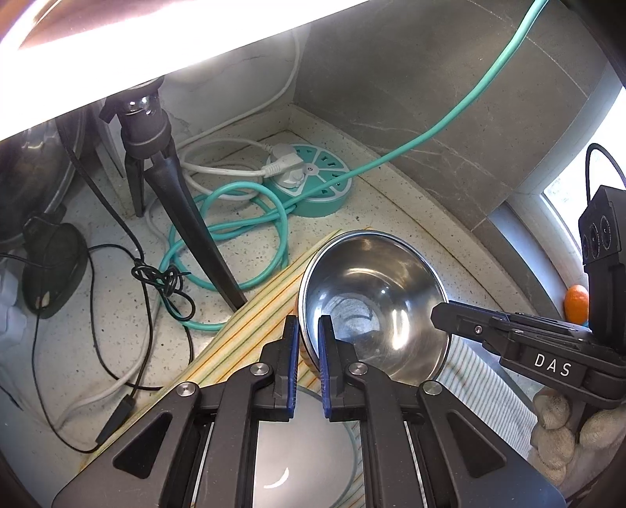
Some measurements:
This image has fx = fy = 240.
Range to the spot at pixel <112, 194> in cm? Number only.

24.6

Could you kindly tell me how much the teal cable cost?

I'm sorry, but the photo can't show what the cable cost.

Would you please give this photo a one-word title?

Countertop

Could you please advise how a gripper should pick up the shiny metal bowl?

Pinch it gently by the rim.

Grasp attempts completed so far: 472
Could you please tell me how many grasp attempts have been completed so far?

So far, 472 grasp attempts have been completed.

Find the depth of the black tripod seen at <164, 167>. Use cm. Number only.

12.0

